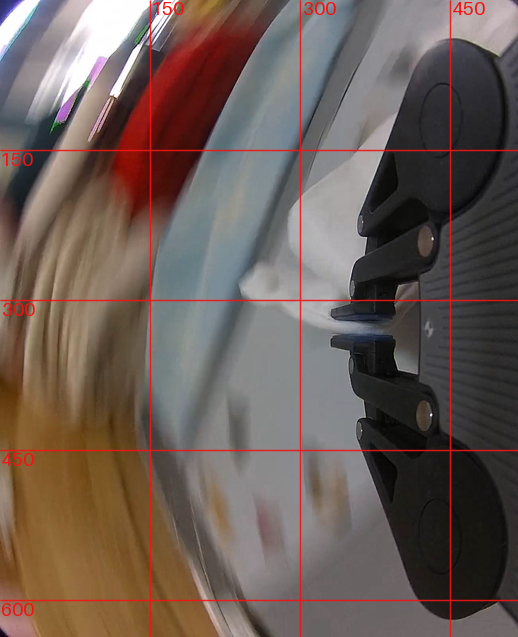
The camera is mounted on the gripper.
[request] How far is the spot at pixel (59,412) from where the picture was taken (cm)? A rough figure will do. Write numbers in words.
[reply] sixty-seven centimetres
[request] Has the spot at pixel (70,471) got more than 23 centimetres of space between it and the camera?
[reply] yep
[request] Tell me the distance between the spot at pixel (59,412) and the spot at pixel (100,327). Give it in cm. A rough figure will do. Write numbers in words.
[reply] thirty-one centimetres
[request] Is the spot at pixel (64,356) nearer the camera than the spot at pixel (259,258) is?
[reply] nope
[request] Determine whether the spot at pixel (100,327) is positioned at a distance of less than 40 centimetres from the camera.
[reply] nope
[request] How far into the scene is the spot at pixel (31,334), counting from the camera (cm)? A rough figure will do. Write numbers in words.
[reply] fifty-nine centimetres
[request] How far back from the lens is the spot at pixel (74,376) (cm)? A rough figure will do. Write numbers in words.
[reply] sixty-seven centimetres
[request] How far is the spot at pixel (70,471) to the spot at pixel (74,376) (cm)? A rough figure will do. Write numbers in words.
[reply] twenty-six centimetres
